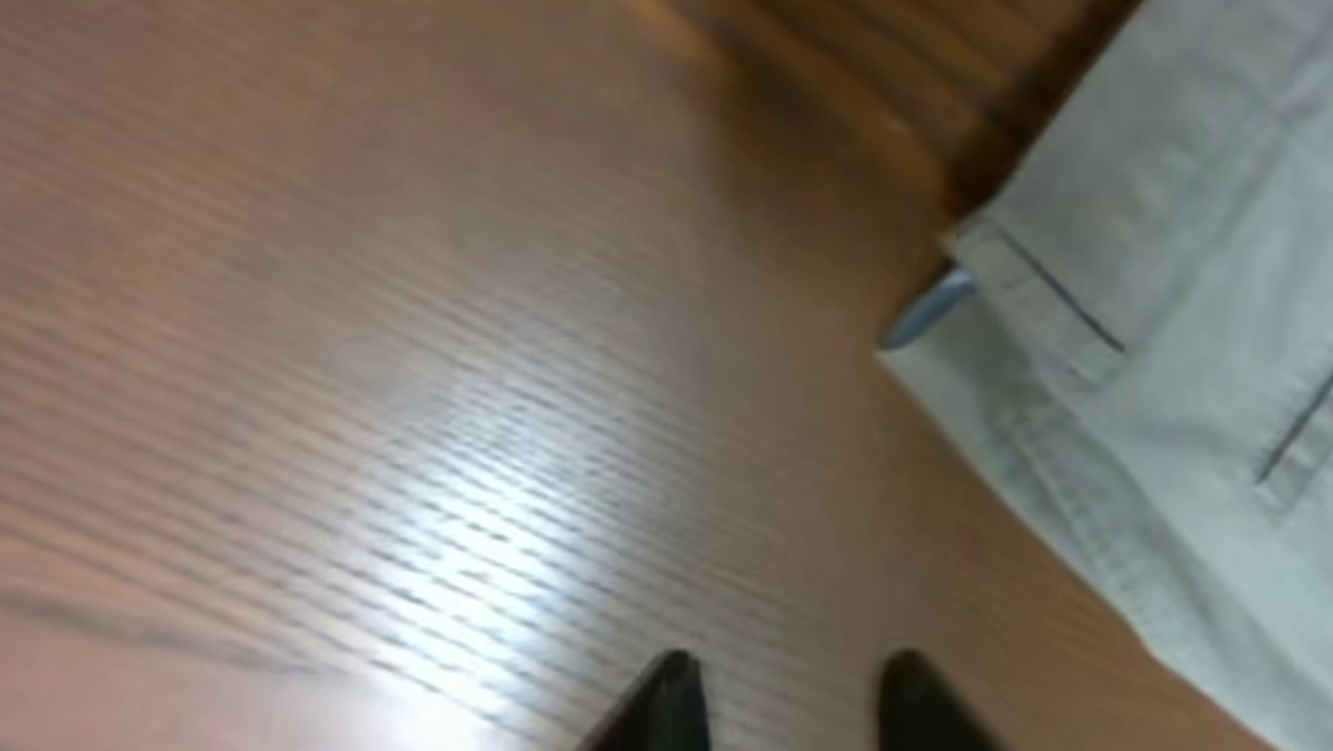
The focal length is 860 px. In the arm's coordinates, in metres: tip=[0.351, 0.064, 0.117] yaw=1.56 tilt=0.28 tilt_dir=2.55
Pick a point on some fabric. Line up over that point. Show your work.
Fabric: at (1271, 372)
Going straight down, the gripper lands at: (713, 413)
Offset right in the picture ≈ 0.150 m
Offset up in the picture ≈ 0.009 m
Picture right, in the arm's axes = (cos(yaw), sin(yaw)) = (cos(1.56), sin(1.56)) = (0.011, 1.000)
Picture up, in the arm's axes = (-sin(yaw), cos(yaw)) = (-1.000, 0.011)
Move = offset right * picture right + offset up * picture up = 0.150 * (0.011, 1.000) + 0.009 * (-1.000, 0.011) = (-0.007, 0.150) m
Goal = tip + move = (0.351, 0.064) + (-0.007, 0.150) = (0.344, 0.214) m
Length of the move = sqrt((-0.007)^2 + 0.150^2) = 0.150 m
Lined up before the move (within 0.02 m)? 0.150 >= 0.02, so no
